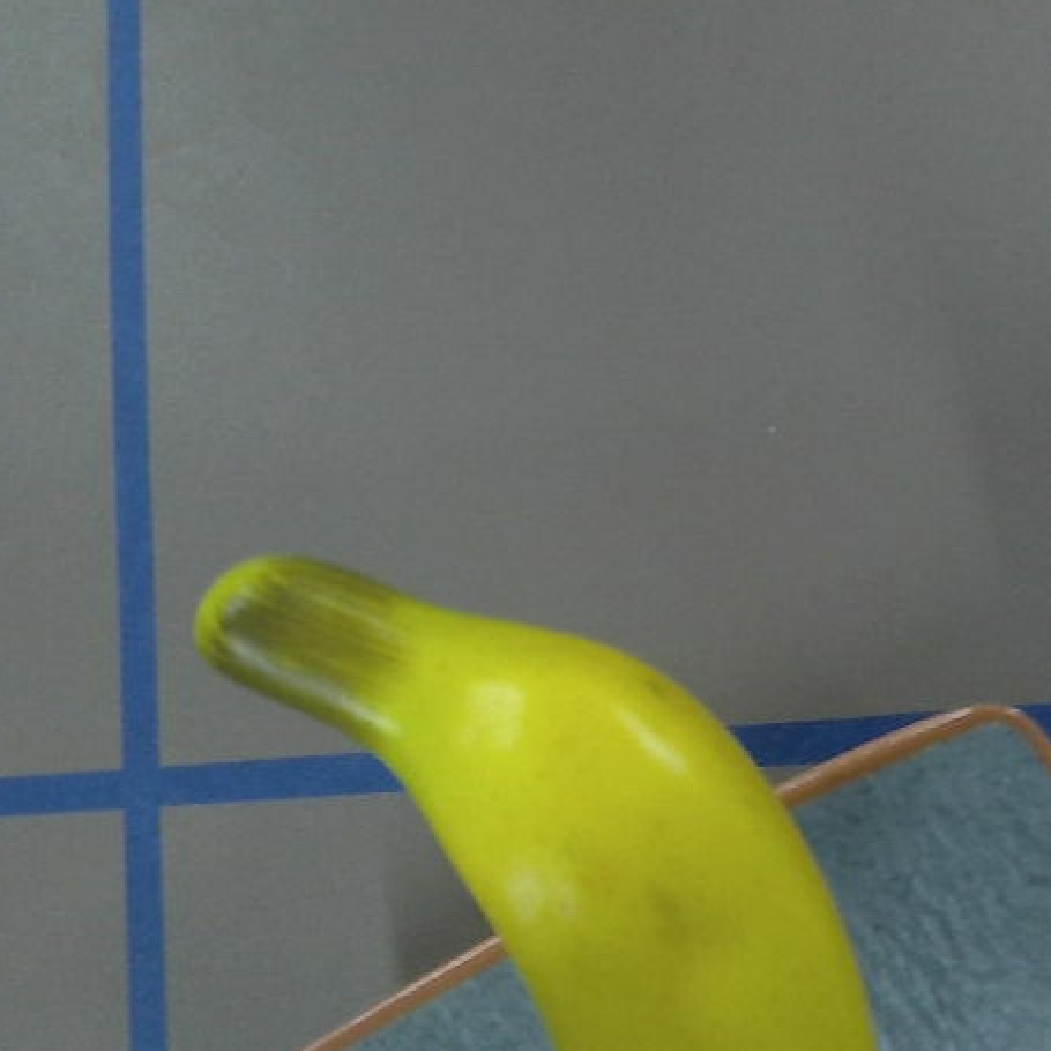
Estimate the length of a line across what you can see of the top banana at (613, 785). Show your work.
Physical size ≈ 4.1 cm
Opposite edges: (476, 898), (705, 711)
Size in the image = sqrt((705 - 476)^2 + (898 - 711)^2) = 296 px
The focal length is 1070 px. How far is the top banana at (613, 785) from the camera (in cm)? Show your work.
Distance = focal length * physical size / size in the image = 1070 * 4.1 / 296 = 14.8 cm
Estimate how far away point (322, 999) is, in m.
0.263
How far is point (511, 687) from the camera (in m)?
0.152
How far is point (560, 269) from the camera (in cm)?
27.7
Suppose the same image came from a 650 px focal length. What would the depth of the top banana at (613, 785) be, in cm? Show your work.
Distance = focal length * physical size / size in the image = 650 * 4.1 / 296 = 9.0 cm
